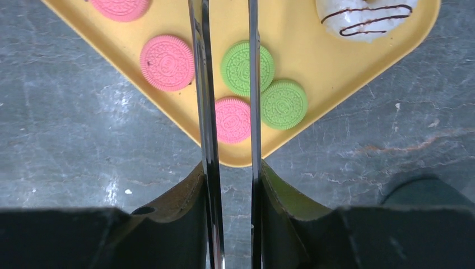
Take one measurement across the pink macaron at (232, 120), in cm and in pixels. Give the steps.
Physical size ≈ 4.4 cm
Edges: (232, 97), (233, 143)
Apparent size = √((233 − 232)² + (143 − 97)²) = 46 px
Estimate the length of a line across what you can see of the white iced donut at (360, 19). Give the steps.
Physical size ≈ 5.5 cm
Edges: (320, 21), (403, 21)
Apparent size = 403 − 320 = 83 px
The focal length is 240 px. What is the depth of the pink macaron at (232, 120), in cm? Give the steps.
Depth = focal length × physical size ÷ apparent size = 240 × 4.4 ÷ 46 = 23.0 cm
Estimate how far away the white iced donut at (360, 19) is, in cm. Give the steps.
Depth = focal length × physical size ÷ apparent size = 240 × 5.5 ÷ 83 = 15.9 cm
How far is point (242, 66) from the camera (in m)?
0.196
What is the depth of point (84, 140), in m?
0.232
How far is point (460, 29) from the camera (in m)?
0.201
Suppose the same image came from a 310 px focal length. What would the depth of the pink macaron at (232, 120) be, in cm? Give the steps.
Depth = focal length × physical size ÷ apparent size = 310 × 4.4 ÷ 46 = 29.7 cm
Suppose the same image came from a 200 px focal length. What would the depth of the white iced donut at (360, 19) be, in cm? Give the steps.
Depth = focal length × physical size ÷ apparent size = 200 × 5.5 ÷ 83 = 13.3 cm
